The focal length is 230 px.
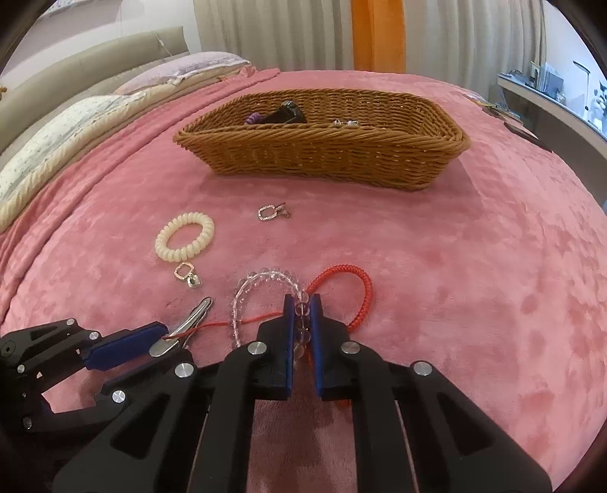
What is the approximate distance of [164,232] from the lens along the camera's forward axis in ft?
0.586

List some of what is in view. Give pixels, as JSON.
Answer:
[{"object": "red cord bracelet", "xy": [367, 296]}, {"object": "clear bead bracelet", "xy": [262, 277]}]

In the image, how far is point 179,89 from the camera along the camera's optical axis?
2.261 ft

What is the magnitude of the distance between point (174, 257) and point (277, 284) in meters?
0.086

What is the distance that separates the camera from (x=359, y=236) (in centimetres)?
16.2

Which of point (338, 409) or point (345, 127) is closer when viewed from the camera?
point (338, 409)

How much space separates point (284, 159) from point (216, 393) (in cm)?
19.6

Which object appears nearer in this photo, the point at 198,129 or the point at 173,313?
the point at 173,313

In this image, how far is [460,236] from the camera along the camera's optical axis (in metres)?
0.152

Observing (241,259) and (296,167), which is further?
(296,167)

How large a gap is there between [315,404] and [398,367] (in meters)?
0.047

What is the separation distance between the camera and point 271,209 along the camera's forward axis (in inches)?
7.53

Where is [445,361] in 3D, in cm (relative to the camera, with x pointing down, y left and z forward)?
(6.0, -7.5, 9.5)

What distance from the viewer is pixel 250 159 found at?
219mm

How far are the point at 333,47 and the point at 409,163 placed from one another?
6.281 ft

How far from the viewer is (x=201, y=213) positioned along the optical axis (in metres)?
0.192

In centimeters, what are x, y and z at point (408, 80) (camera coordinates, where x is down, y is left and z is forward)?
(-74.2, -47.6, 77.1)

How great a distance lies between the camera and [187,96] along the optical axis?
71.4 cm
